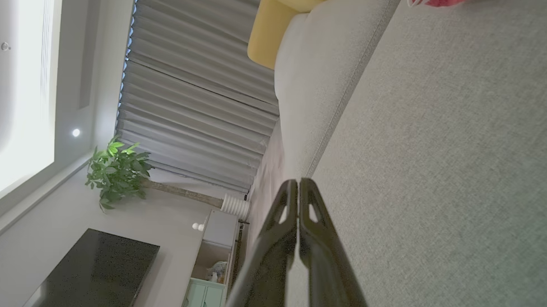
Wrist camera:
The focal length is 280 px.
Operator: What's the straight distance from pixel (543,134) over to pixel (17,179)? Use centimetres. Roughly is fine. Write numbers in words.
Robot: Three hundred sixty-eight centimetres.
Operator: What's the straight distance from pixel (174,55) over to pixel (59,143)? Use centimetres. Roughly is fine. Write numbers in words.
Robot: One hundred sixty-six centimetres.
Operator: What's the straight distance from pixel (121,18) over to pixel (108,57)? Use centimetres. Roughly is fine. Write numbers in words.
Robot: Forty-nine centimetres.
